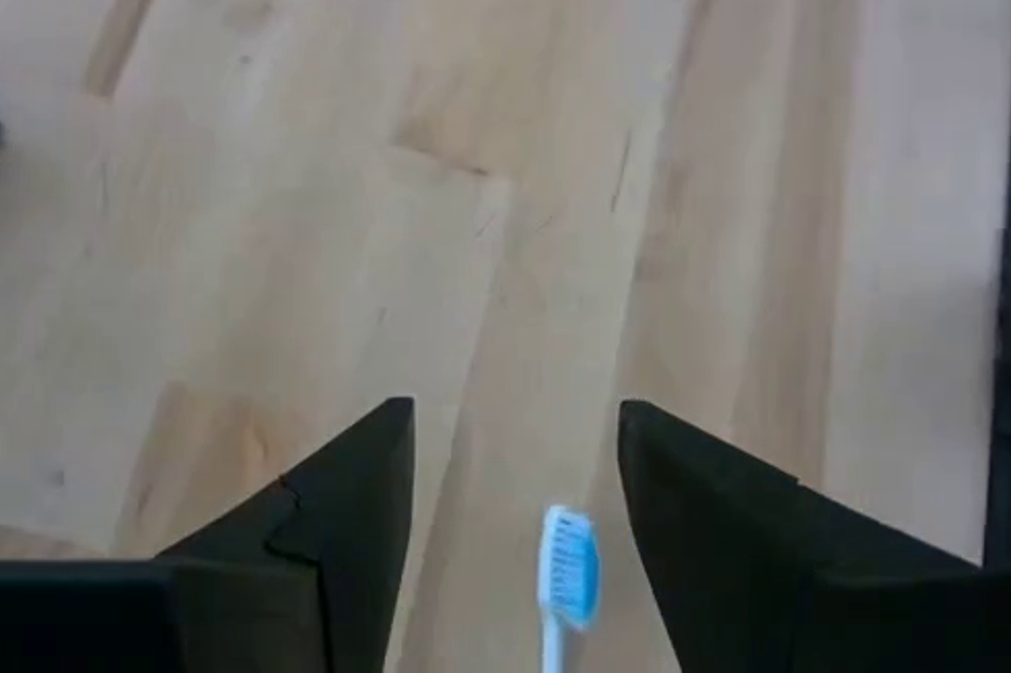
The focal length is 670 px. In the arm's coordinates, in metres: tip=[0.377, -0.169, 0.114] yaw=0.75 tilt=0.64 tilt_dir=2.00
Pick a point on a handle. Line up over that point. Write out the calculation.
Handle: pixel (554, 634)
Spot straight below the gripper: (418, 452)
Offset right in the image: about 0.041 m
Offset up in the image: about -0.053 m
Image right, in the arm's axes = (cos(yaw), sin(yaw)) = (cos(0.75), sin(0.75)) = (0.732, 0.682)
Image up, in the arm's axes = (-sin(yaw), cos(yaw)) = (-0.682, 0.732)
Move = offset right * image right + offset up * image up = 0.041 * (0.732, 0.682) + (-0.053) * (-0.682, 0.732) = (0.066, -0.011) m
Goal = tip + move = (0.377, -0.169) + (0.066, -0.011) = (0.443, -0.180) m
Distance to move = sqrt(0.066^2 + (-0.011)^2) = 0.067 m
Lined up already (within 0.02 m)? 0.067 >= 0.02, so no
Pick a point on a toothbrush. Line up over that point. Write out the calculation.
Toothbrush: pixel (567, 552)
Spot straight below the gripper: (418, 452)
Offset right in the image: about 0.041 m
Offset up in the image: about -0.029 m
Image right, in the arm's axes = (cos(yaw), sin(yaw)) = (cos(0.75), sin(0.75)) = (0.732, 0.682)
Image up, in the arm's axes = (-sin(yaw), cos(yaw)) = (-0.682, 0.732)
Move = offset right * image right + offset up * image up = 0.041 * (0.732, 0.682) + (-0.029) * (-0.682, 0.732) = (0.050, 0.007) m
Goal = tip + move = (0.377, -0.169) + (0.050, 0.007) = (0.427, -0.162) m
Distance to move = sqrt(0.050^2 + 0.007^2) = 0.050 m
Lined up already (within 0.02 m)? 0.050 >= 0.02, so no
